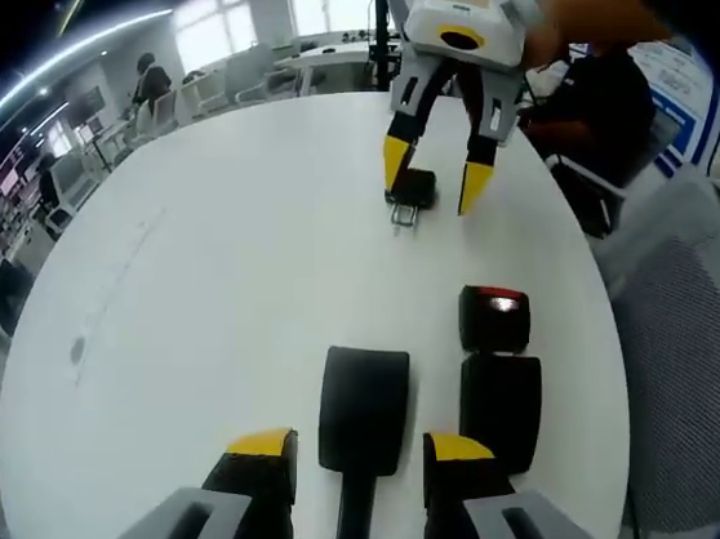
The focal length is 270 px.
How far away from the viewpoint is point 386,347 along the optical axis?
186mm

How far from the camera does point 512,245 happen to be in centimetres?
24.0

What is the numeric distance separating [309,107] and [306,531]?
0.685 metres

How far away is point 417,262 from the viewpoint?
0.759 feet

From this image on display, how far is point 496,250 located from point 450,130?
0.285m

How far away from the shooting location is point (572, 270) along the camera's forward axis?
21.9 centimetres

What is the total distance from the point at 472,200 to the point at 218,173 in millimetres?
366

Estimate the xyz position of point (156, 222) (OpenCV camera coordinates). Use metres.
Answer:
(-0.293, -0.078, 0.316)

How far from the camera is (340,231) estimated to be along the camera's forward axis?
260 mm

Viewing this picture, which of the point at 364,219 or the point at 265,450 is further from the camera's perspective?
the point at 364,219

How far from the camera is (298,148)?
0.385m

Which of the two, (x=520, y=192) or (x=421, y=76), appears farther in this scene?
(x=520, y=192)

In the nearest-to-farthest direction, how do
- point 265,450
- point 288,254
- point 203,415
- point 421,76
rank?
point 265,450
point 203,415
point 421,76
point 288,254

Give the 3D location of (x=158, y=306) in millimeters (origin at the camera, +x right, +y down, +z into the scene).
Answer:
(-204, 31, 221)

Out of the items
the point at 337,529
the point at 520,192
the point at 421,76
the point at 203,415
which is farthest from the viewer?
the point at 520,192

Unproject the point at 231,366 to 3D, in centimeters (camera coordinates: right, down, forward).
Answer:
(-9.7, 7.1, 18.1)

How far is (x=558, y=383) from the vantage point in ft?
0.508

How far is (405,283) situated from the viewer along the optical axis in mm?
219

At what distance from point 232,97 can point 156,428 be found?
7.089 feet

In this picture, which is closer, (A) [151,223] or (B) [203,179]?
(A) [151,223]

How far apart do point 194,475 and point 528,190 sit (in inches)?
17.93

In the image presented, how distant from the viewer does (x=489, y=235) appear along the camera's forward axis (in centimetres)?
24.9

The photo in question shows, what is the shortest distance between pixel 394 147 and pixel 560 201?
0.253 m
